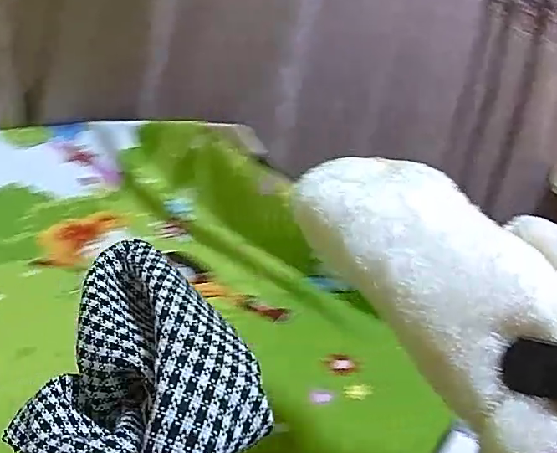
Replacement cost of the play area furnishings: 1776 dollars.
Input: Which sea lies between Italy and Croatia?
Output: The Adriatic Sea lies between Italy and Croatia.
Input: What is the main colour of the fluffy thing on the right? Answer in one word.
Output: White
Input: Quick one: depth of the surface at (339, 404)? Give it in centimeters. Tell me briefly.
Output: Close to 38.1 cm.
Input: Which of these two is further from the camera: the surface at (430, 290), the checked cloth @ (147, 411)? Tell me briefly.
Output: Farther: the surface at (430, 290)
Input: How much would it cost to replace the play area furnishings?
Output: Replacing them would cost 1776 dollars.
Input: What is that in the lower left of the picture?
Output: It is a bunched-up piece of black and white checked fabric.
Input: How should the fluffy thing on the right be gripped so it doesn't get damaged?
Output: Squeeze it gently and avoid pulling on its soft pile.
